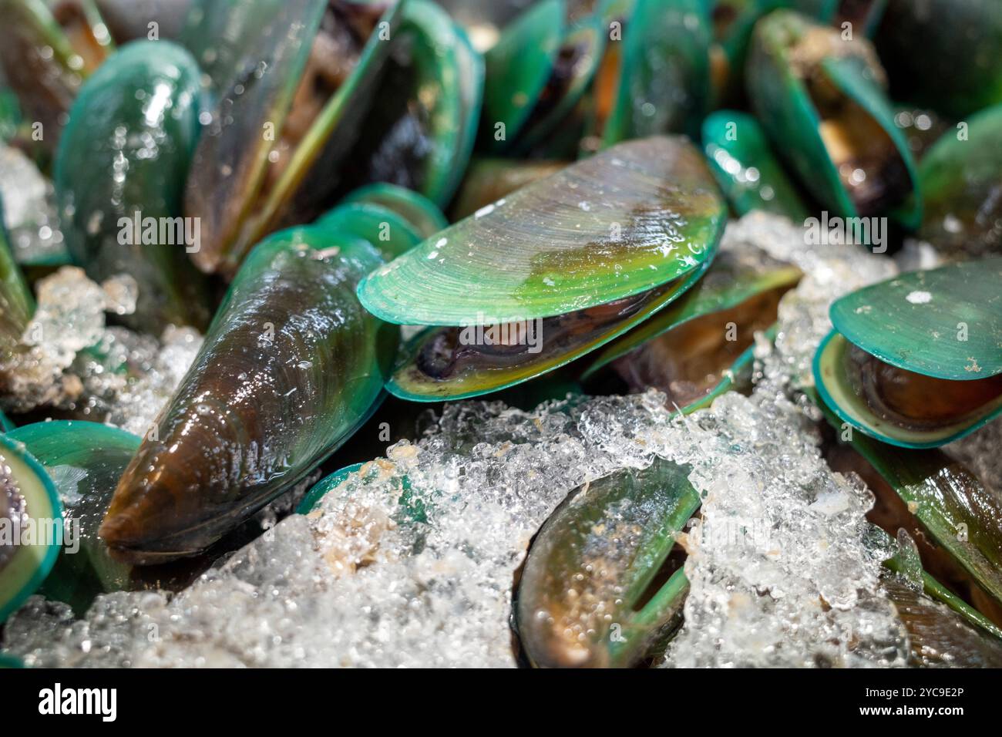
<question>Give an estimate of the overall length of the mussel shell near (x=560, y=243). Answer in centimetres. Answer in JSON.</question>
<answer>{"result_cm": 7.8}</answer>
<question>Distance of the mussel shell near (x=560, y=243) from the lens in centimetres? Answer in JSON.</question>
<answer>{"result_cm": 21.0}</answer>
